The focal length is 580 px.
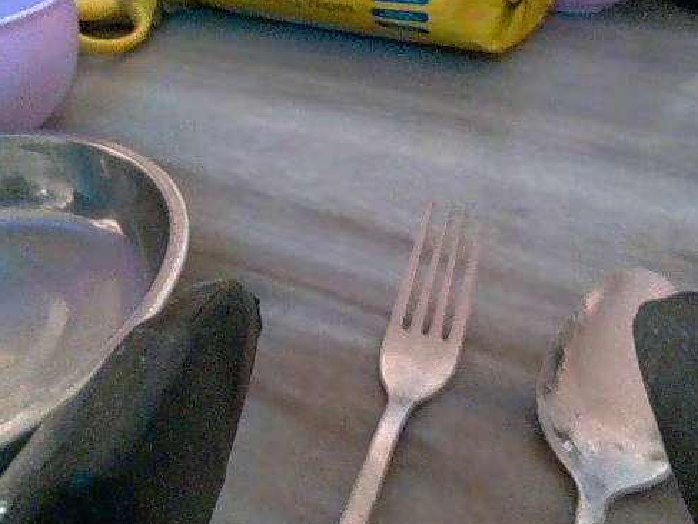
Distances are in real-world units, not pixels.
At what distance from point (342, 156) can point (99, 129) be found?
12.3 cm

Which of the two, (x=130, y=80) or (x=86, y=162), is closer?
(x=86, y=162)

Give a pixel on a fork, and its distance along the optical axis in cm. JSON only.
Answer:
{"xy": [401, 380], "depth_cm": 16.4}

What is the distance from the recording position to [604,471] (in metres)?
0.132

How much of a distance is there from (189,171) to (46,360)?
0.112 meters

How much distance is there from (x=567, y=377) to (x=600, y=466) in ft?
0.090

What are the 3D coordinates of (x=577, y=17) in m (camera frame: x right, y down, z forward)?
(0.170, -0.182, 0.422)

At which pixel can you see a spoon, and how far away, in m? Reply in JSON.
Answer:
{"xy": [601, 423], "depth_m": 0.141}

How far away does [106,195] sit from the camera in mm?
217

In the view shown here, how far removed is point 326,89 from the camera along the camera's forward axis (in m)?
0.329

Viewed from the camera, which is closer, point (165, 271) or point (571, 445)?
point (571, 445)

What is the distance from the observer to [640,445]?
0.134 metres

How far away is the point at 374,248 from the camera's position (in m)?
0.217

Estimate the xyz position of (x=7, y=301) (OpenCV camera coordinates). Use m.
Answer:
(-0.113, 0.013, 0.198)

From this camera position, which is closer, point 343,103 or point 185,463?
point 185,463

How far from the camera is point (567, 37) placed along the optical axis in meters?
0.389

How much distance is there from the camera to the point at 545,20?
1.371 ft

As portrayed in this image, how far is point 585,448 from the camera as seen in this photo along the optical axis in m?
0.137

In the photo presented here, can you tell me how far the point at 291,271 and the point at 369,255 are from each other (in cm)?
3.0
